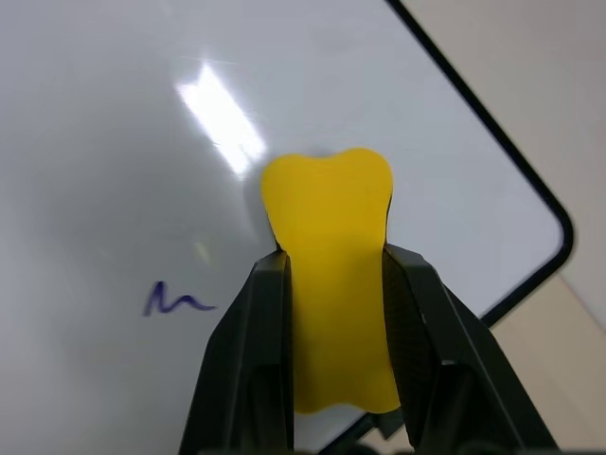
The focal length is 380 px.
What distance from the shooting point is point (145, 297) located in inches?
4.30

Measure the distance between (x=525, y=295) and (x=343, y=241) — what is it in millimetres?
63

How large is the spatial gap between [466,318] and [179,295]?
7.8 centimetres

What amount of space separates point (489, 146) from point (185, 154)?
97mm

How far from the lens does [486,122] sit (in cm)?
12.1

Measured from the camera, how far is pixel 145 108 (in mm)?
116

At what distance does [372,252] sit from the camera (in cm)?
9.8

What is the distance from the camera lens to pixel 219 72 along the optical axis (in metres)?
0.119

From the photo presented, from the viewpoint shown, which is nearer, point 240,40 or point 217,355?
point 217,355

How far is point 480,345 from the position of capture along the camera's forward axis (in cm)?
6.5

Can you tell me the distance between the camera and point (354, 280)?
9.6cm

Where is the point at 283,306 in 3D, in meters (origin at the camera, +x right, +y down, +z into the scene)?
(-0.003, 0.016, 0.073)

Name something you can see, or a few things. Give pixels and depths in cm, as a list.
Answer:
- squiggle (176, 301): 11.0 cm

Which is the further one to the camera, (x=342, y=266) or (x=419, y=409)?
(x=342, y=266)

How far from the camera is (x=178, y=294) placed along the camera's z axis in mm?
110

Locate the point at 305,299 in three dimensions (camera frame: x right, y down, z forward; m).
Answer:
(0.002, 0.018, 0.095)

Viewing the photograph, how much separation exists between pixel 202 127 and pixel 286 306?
69 mm
